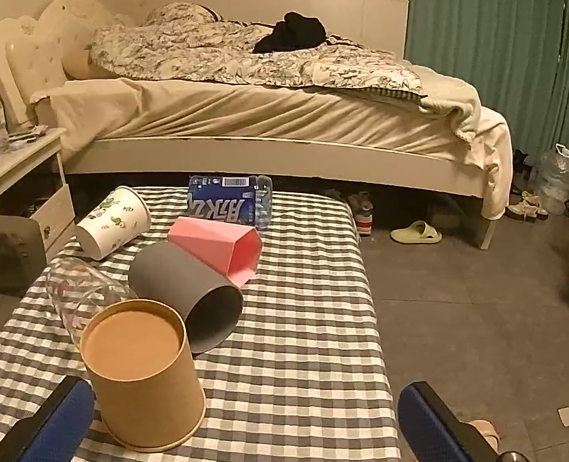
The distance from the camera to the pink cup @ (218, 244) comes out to 37.3 centimeters.
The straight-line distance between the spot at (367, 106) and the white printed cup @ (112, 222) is 107.8 centimeters.
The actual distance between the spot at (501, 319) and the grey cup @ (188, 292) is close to 125.1 centimeters.
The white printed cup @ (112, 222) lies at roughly 40.3 centimeters from the camera.
